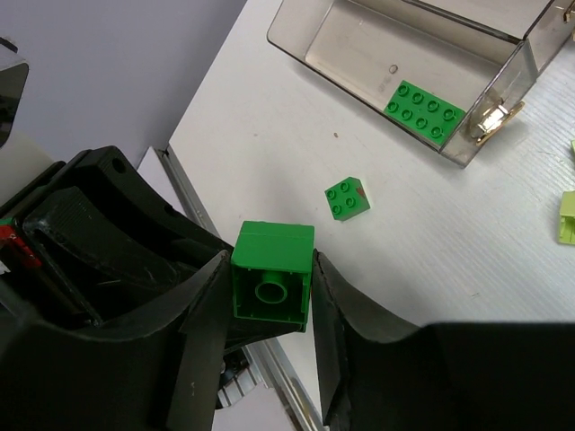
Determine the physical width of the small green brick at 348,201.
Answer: 1.4 in
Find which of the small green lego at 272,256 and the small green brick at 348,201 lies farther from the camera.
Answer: the small green brick
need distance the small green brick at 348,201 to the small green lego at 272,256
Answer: 8.1 in
